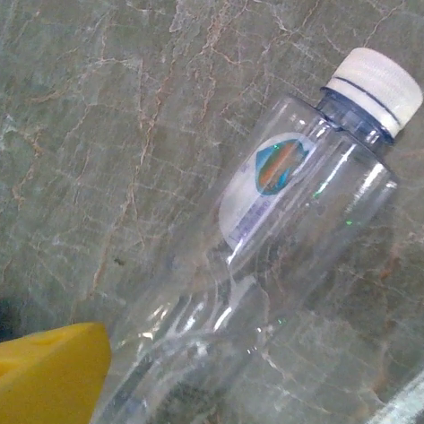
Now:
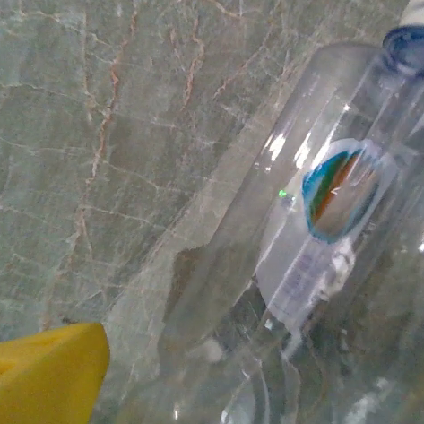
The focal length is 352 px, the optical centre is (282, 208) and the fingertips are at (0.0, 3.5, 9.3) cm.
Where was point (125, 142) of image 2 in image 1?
[162, 142]
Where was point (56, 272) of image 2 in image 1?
[113, 228]
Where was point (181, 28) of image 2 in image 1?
[202, 70]
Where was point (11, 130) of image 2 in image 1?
[89, 133]
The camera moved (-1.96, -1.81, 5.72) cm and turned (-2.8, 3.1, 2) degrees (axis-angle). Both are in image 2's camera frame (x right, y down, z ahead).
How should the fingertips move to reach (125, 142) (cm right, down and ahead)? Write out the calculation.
Match in image 1: (162, 142)
Lens distortion: small
Corrected for the turn = (162, 142) rotated by (2.8, -3.1, -2) degrees = (136, 127)
Parallax in y = 127 - 142 = -15 px
Pixels from centre = 127 - 208 = -81 px
Depth = (focal length * move down - pixels from centre * move ahead) / parallax = (352 * (-1.81) - (-81) * 5.72) / (-15) = (-637.12 - (-463.32)) / (-15) = -173.8 / (-15) = 11.6 cm
Right of the camera = (x - centre x) * depth / focal length = (125 - 282) * 11.6 / 352 = -5.2 cm
Down from the camera = (y - centre y) * depth / focal length = (142 - 208) * 11.6 / 352 = -2.2 cm
From the fingertips = (right, down, depth) - fingertips = (-5.2, -2.2, 11.6) - (0.0, 3.5, 9.3) = (-5.2, -5.7, 2.3) cm
Between the fingers? no
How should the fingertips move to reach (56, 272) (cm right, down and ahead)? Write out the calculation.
Match in image 1: (113, 228)
Lens distortion: small
Corrected for the turn = (113, 228) rotated by (2.8, -3.1, -2) degrees = (90, 217)
Parallax in y = 217 - 272 = -55 px
Pixels from centre = 217 - 208 = 9 px
Depth = (focal length * move down - pixels from centre * move ahead) / parallax = (352 * (-1.81) - 9 * 5.72) / (-55) = (-637.12 - 51.48) / (-55) = -688.6 / (-55) = 12.5 cm
Right of the camera = (x - centre x) * depth / focal length = (56 - 282) * 12.5 / 352 = -8.0 cm
Down from the camera = (y - centre y) * depth / focal length = (272 - 208) * 12.5 / 352 = 2.3 cm
From the fingertips = (right, down, depth) - fingertips = (-8.0, 2.3, 12.5) - (0.0, 3.5, 9.3) = (-8.0, -1.2, 3.2) cm
Between the fingers? no
